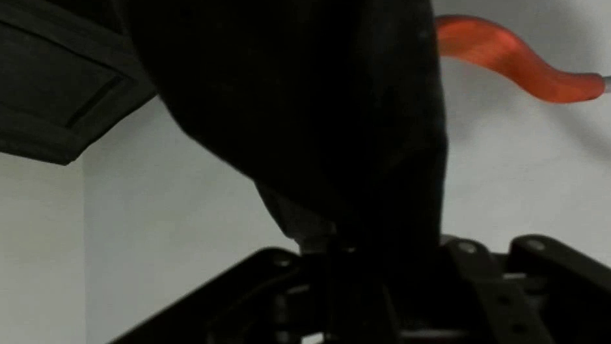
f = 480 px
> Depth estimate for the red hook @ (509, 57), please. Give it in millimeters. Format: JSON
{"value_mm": 239}
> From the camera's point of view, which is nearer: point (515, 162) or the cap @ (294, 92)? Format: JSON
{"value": "cap @ (294, 92)"}
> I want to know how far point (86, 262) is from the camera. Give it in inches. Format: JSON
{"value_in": 47.2}
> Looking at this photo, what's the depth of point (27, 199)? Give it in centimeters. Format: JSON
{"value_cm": 116.3}
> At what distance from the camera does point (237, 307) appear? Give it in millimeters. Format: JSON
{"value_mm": 100}
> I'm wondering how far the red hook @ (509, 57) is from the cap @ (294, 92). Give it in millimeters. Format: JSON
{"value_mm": 137}
